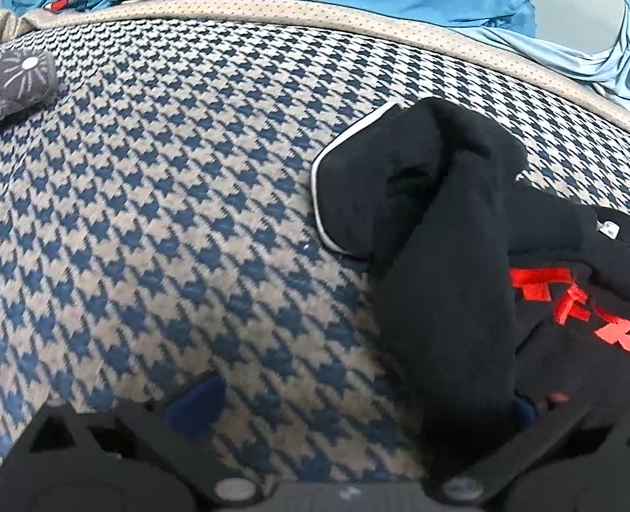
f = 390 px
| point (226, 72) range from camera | 31 cm |
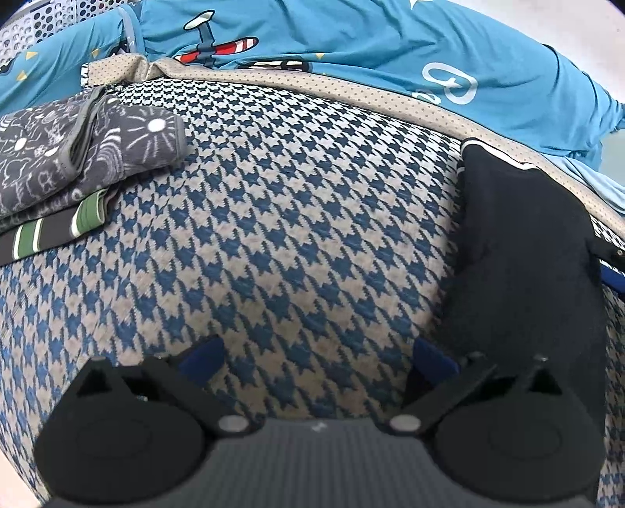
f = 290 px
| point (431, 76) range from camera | 30 cm |
